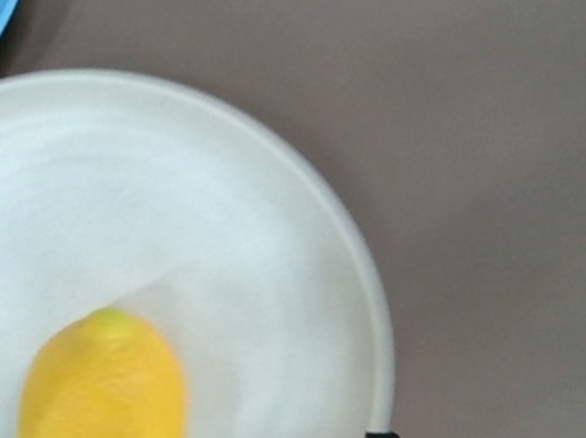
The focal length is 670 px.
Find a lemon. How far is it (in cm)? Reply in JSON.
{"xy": [102, 397], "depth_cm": 21.7}
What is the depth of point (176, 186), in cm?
24.9
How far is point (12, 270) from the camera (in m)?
0.254
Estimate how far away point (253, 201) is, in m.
0.249
